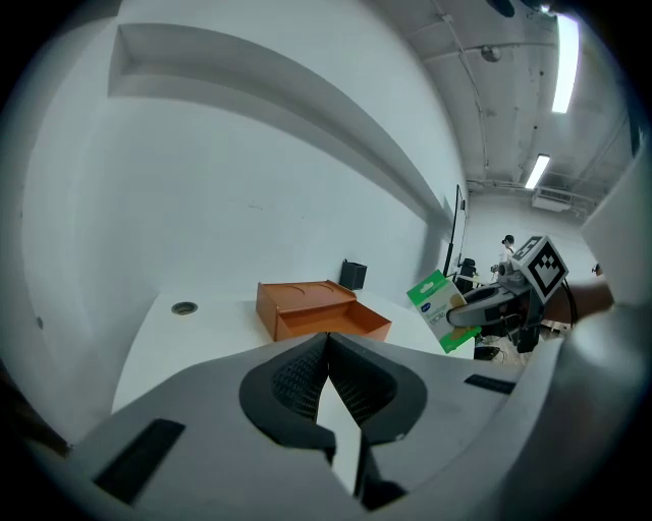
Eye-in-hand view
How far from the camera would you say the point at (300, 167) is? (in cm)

51.1

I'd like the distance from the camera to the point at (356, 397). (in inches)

2.7

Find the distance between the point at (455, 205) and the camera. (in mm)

1225

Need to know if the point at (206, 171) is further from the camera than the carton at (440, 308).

yep

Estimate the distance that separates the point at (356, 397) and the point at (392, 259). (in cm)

116.5

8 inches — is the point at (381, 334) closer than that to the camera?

nope

